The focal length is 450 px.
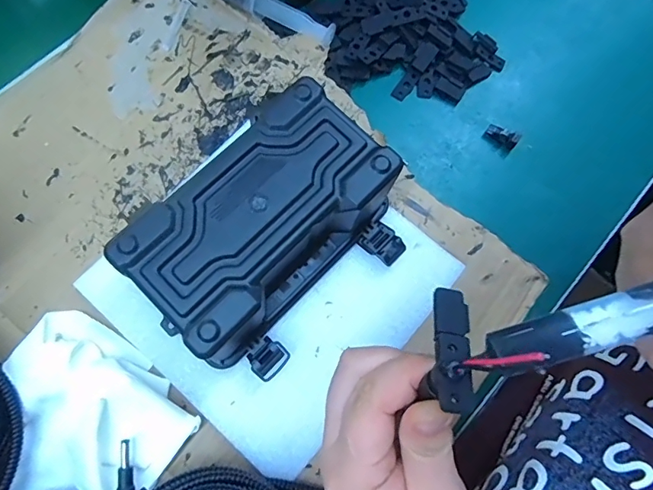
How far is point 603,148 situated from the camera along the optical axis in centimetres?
38.8

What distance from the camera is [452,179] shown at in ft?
1.21

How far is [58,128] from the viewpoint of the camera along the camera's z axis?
345 mm

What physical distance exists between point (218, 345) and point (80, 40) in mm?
300

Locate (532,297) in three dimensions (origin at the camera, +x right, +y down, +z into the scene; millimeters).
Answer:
(153, 39, 345)

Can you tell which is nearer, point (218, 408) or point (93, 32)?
point (218, 408)

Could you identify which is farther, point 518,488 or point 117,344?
point 117,344

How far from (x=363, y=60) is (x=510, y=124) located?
5.33 inches

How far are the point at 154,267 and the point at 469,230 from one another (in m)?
0.24

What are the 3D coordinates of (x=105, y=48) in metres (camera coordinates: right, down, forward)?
(-0.187, -0.166, 0.363)

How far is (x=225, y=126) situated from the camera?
14.12 inches

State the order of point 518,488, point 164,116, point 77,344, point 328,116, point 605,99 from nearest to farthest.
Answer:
1. point 518,488
2. point 328,116
3. point 77,344
4. point 164,116
5. point 605,99

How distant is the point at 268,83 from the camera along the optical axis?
37.2 centimetres

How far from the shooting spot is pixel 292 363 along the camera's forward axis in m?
0.31

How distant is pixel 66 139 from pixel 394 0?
0.30 m

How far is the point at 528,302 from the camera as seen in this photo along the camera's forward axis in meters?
0.34

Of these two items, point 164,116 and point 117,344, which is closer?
point 117,344

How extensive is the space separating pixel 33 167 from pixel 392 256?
28.4 cm

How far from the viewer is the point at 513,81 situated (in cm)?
39.6

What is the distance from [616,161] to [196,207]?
346mm

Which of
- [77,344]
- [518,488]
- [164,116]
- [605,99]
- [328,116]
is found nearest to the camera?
[518,488]

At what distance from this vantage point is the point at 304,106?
0.27 m

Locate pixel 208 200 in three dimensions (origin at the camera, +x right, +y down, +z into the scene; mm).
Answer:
(-67, -25, 248)
